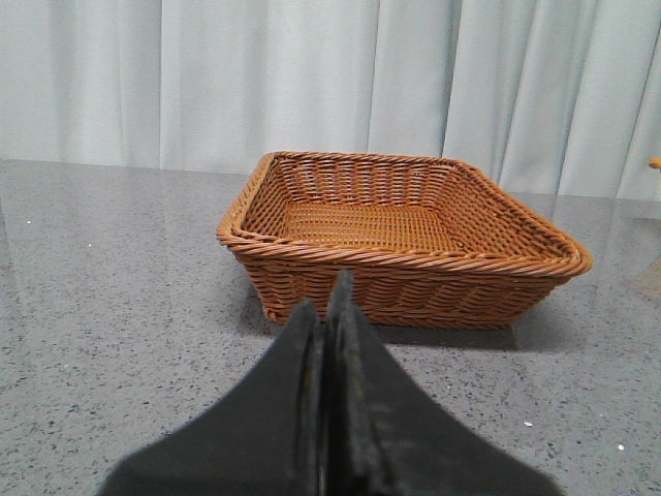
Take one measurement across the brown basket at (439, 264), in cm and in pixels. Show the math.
True size ≈ 23.7 cm
Edge pixels: (218, 235), (579, 245)
Size in the image = √((579 − 218)² + (245 − 235)²) = 361 px
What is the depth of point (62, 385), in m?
0.270
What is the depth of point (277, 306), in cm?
33.7
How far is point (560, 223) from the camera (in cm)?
64.1
